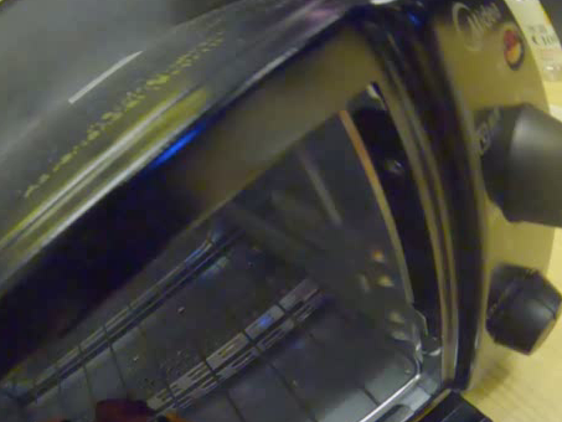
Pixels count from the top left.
Which lies at a shorter distance from the camera: pixel (180, 258) or pixel (57, 52)? pixel (180, 258)
Where along the depth axis is pixel (34, 29), counting from the camera, in mm? 336 millimeters
Pixel (112, 44) is less than 200 millimeters from camera, true? (Y/N) N
Who's closer to the camera, pixel (410, 350) or pixel (187, 292)? pixel (410, 350)
Give me the depth of pixel (114, 340). Give it in mm. 241 millimeters
